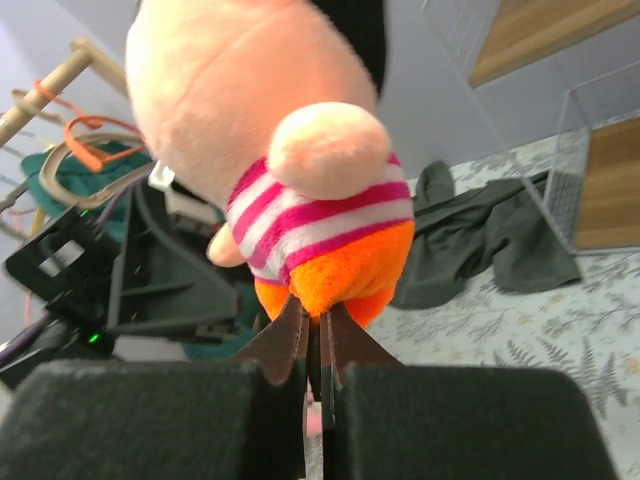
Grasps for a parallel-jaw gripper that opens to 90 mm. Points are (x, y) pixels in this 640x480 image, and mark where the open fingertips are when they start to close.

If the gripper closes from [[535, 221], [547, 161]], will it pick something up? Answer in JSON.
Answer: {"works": true}

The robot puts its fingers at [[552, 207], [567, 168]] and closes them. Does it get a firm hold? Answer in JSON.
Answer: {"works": false, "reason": "finger_hits_object"}

